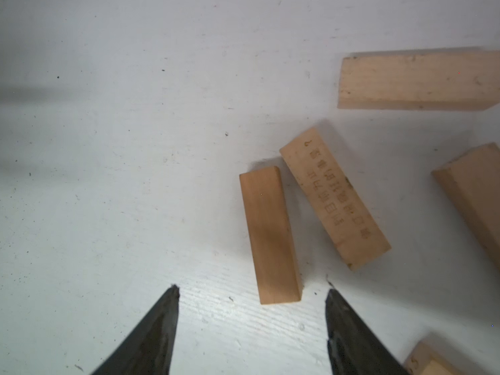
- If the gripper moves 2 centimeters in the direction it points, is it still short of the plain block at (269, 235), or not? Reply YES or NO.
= YES
